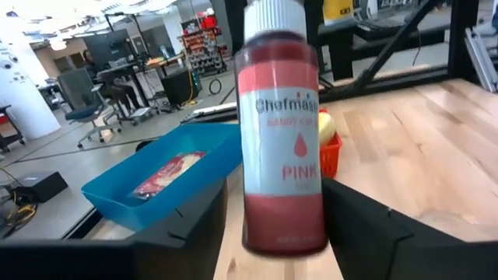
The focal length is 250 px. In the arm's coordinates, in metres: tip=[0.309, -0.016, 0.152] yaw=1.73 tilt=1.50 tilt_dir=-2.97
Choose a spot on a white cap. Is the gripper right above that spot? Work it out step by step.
White cap: pixel (270, 15)
Where the gripper would land: (274, 186)
Gap right in the picture ≈ 0.013 m
Gap up in the picture ≈ 0.006 m
Picture right, in the arm's axes = (cos(yaw), sin(yaw)) = (cos(1.73), sin(1.73)) = (-0.159, 0.987)
Picture up, in the arm's axes = (-sin(yaw), cos(yaw)) = (-0.987, -0.159)
Move = gap right × picture right + gap up × picture up = 0.013 × (-0.159, 0.987) + 0.006 × (-0.987, -0.159) = (-0.008, 0.012) m
Target = tip + move = (0.309, -0.016) + (-0.008, 0.012) = (0.301, -0.004) m
Length of the move = √((-0.008)² + 0.012²) = 0.014 m
Lined up (within 0.02 m)? 0.014 < 0.02, so yes
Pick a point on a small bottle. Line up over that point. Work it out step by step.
Small bottle: pixel (275, 58)
Where the gripper would land: (274, 186)
Gap right in the picture ≈ 0.012 m
Gap up in the picture ≈ -0.002 m
Picture right, in the arm's axes = (cos(yaw), sin(yaw)) = (cos(1.73), sin(1.73)) = (-0.159, 0.987)
Picture up, in the arm's axes = (-sin(yaw), cos(yaw)) = (-0.987, -0.159)
Move = gap right × picture right + gap up × picture up = 0.012 × (-0.159, 0.987) + (-0.002) × (-0.987, -0.159) = (0.000, 0.012) m
Target = tip + move = (0.309, -0.016) + (0.000, 0.012) = (0.309, -0.004) m
Length of the move = √(0.000² + 0.012²) = 0.012 m
Already lined up (within 0.02 m)? 0.012 < 0.02, so yes
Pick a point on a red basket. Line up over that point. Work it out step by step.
Red basket: pixel (329, 150)
Where the gripper would land: (274, 186)
Gap right in the picture ≈ 0.074 m
Gap up in the picture ≈ 0.231 m
Picture right, in the arm's axes = (cos(yaw), sin(yaw)) = (cos(1.73), sin(1.73)) = (-0.159, 0.987)
Picture up, in the arm's axes = (-sin(yaw), cos(yaw)) = (-0.987, -0.159)
Move = gap right × picture right + gap up × picture up = 0.074 × (-0.159, 0.987) + 0.231 × (-0.987, -0.159) = (-0.240, 0.036) m
Target = tip + move = (0.309, -0.016) + (-0.240, 0.036) = (0.069, 0.020) m
Length of the move = √((-0.240)² + 0.036²) = 0.243 m
Already lined up (within 0.02 m)? 0.243 ≥ 0.02, so no
